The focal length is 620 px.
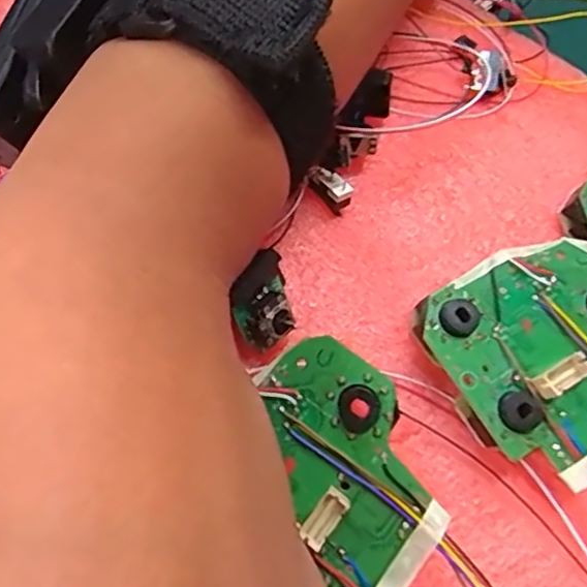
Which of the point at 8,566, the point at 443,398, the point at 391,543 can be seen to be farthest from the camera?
the point at 443,398

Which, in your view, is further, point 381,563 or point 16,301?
point 381,563

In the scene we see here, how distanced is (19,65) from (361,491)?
5.06 inches

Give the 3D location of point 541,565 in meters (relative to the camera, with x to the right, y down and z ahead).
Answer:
(0.056, 0.062, 0.167)

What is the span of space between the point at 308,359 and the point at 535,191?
3.64 inches

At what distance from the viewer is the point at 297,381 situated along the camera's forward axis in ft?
0.51

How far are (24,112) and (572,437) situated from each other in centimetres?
15.3

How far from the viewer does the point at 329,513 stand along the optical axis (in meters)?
0.15

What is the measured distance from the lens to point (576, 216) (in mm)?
188

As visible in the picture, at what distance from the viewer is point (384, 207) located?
189mm

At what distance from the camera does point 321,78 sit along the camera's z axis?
0.14m

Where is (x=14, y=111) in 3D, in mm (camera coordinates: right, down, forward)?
(-69, -45, 143)

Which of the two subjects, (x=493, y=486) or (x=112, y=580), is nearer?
(x=112, y=580)

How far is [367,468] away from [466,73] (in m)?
0.13

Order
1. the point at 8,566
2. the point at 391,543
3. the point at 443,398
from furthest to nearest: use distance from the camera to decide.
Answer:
the point at 443,398 > the point at 391,543 > the point at 8,566

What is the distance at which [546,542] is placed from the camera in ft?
0.55

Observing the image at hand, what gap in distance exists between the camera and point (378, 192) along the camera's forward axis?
19.1 centimetres

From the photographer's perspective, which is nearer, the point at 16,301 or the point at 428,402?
the point at 16,301

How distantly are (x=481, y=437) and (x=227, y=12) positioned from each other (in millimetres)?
119

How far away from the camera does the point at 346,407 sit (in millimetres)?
153

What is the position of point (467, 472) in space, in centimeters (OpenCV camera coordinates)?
(4.1, 4.3, 17.0)

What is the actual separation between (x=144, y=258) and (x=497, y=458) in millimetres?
106

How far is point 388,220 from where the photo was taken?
0.617 feet
